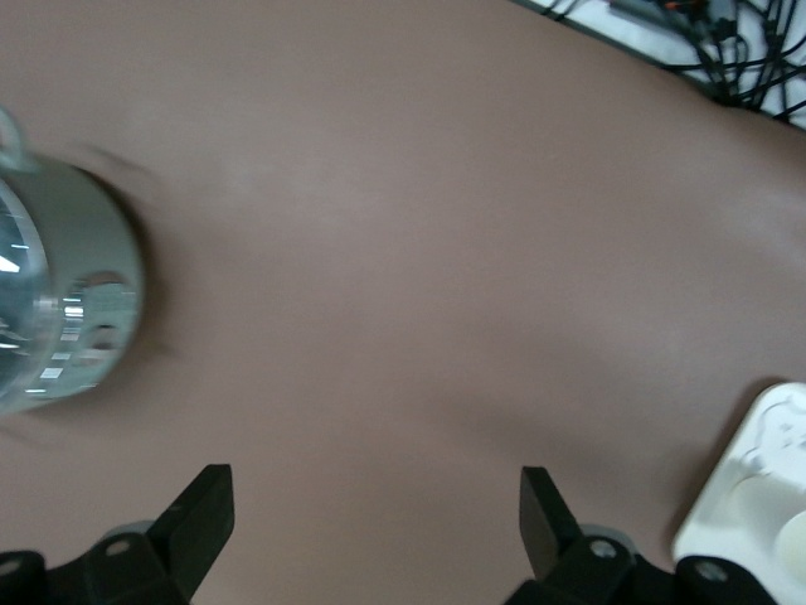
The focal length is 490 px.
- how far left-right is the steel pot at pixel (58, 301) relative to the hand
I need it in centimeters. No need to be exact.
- left by 26 centimeters
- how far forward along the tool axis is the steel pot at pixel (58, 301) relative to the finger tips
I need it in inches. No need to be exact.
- 8 inches
